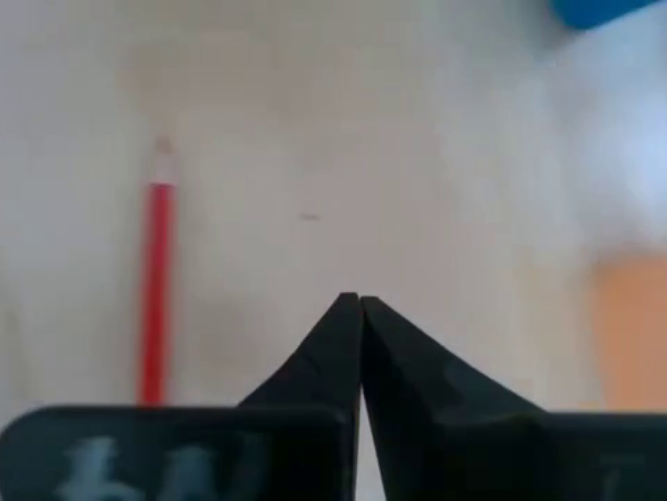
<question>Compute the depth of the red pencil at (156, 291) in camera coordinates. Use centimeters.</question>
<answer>Approx. 14.1cm.</answer>
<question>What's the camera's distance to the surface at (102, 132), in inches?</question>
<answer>Approx. 5.5in.</answer>
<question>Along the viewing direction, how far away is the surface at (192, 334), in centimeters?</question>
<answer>Approx. 14.4cm.</answer>
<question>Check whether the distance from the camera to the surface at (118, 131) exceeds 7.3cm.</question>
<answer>Yes.</answer>
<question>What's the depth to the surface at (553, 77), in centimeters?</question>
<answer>Approx. 23.6cm.</answer>
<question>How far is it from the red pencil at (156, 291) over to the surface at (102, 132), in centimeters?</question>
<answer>Approx. 5.3cm.</answer>
